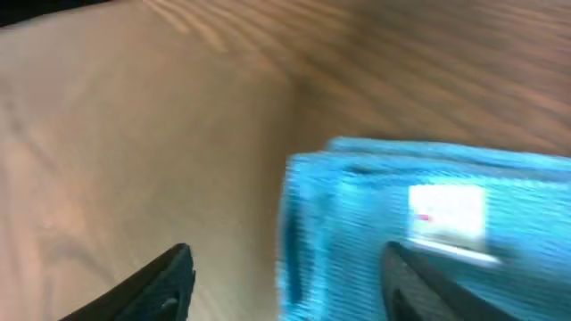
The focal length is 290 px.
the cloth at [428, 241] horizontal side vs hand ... right
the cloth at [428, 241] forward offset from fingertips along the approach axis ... 0.2 inches
